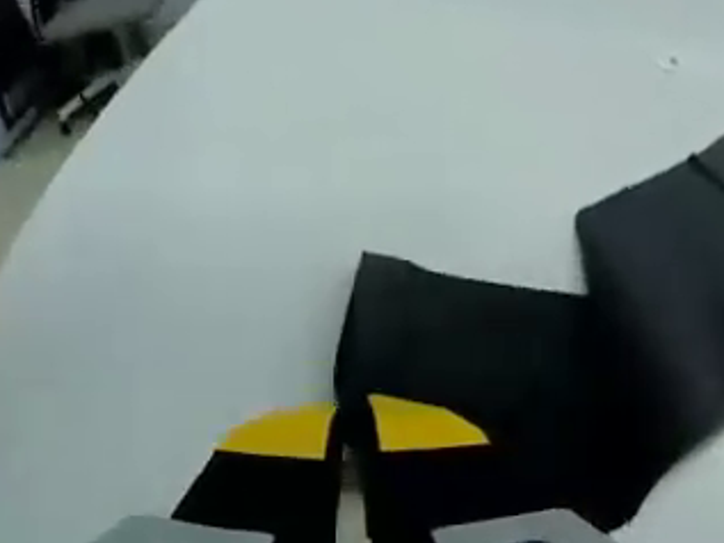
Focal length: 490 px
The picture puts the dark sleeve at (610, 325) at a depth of seventeen centimetres.
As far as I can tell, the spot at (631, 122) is twenty-eight centimetres from the camera.
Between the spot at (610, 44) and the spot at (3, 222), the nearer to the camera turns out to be the spot at (610, 44).
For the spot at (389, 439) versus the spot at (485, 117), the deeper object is the spot at (485, 117).
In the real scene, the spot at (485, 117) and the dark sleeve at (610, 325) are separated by sixteen centimetres, point to point.
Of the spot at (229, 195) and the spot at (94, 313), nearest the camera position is the spot at (94, 313).
